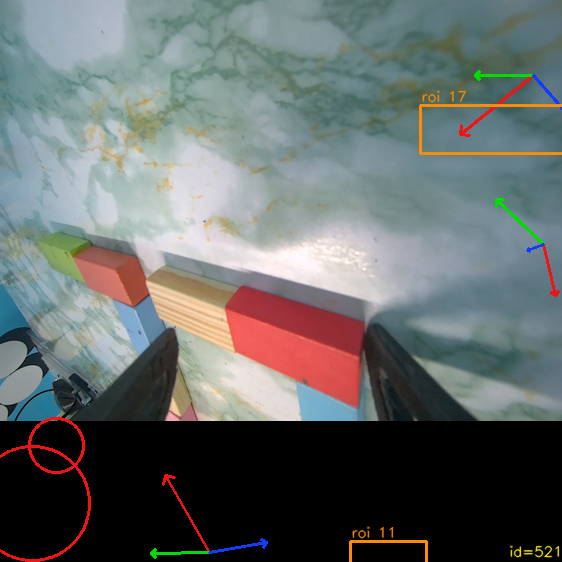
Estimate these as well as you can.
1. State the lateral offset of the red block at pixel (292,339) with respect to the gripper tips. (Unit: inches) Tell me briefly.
0.4 inches to the right.
